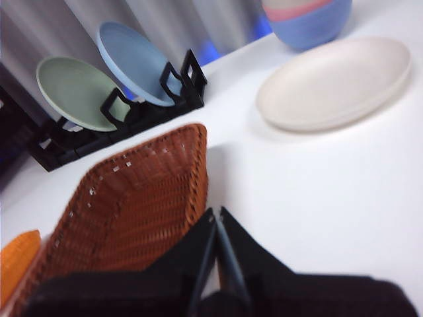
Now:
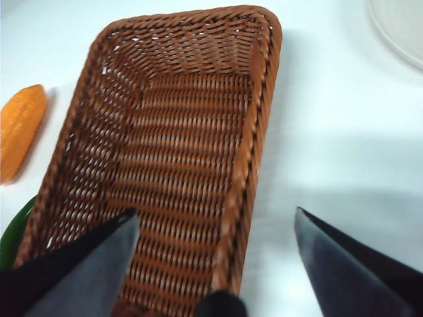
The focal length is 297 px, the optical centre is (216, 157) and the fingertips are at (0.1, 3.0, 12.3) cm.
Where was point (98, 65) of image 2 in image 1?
[86, 189]
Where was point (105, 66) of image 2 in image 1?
[91, 190]
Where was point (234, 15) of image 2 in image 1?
[177, 130]
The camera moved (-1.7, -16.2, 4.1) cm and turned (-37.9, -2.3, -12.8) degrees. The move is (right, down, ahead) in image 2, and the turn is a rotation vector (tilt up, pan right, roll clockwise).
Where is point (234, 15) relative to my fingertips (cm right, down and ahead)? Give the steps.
Match in image 1: (177, 130)
Lens distortion: small
Corrected for the turn = (177, 130) rotated by (37.9, 2.3, 12.8) degrees = (215, -129)
Parallax in y = -129 - 15 = -144 px
Pixels from centre = -129 - 157 = -286 px
Depth = (focal length × move down - pixels from centre × move ahead) / parallax = (297 × (-16.2) - (-286) × 4.1) / (-144) = (-4811.4 - (-1172.6)) / (-144) = -3638.8 / (-144) = 25.3 cm
Right of the camera = (x - centre x) × depth / focal length = (234 - 216) × 25.3 / 297 = 1.5 cm
Down from the camera = (y - centre y) × depth / focal length = (15 - 157) × 25.3 / 297 = -12.1 cm
From the fingertips = (right, down, depth) - fingertips = (1.5, -12.1, 25.3) - (0.1, 3.0, 12.3) = (1.4, -15.1, 13.0) cm
Between the fingers? no
